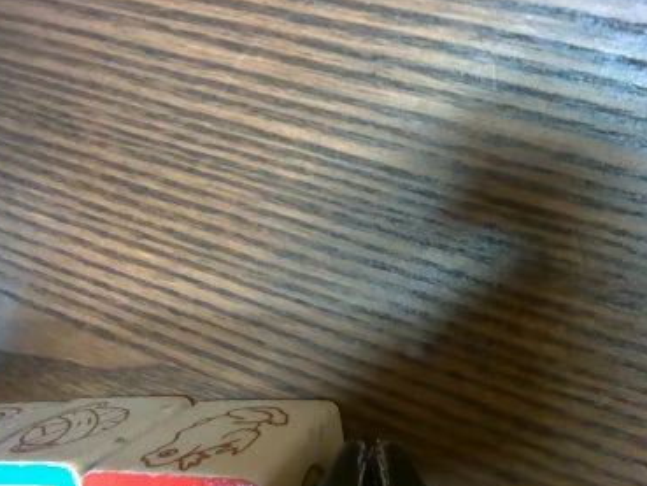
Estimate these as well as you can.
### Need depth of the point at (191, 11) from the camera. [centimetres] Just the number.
10.5

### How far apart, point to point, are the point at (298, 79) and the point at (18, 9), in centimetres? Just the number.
6.4

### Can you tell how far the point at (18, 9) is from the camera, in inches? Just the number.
4.7

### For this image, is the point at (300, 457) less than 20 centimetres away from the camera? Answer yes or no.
Yes.

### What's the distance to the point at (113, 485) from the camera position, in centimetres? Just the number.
8.2

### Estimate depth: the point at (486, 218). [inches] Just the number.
3.5

